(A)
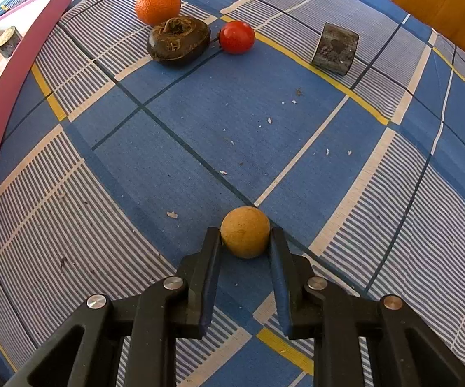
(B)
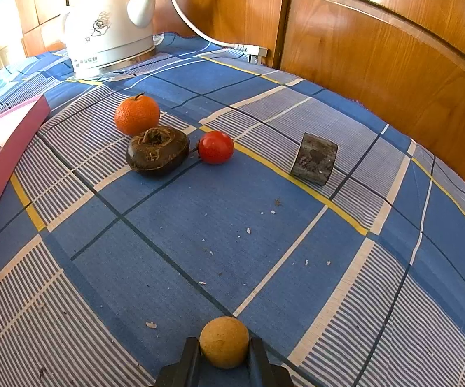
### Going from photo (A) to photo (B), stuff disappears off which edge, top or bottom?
Bottom.

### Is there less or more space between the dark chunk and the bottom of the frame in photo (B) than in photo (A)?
Less.

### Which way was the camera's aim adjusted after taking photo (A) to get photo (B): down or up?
Up.

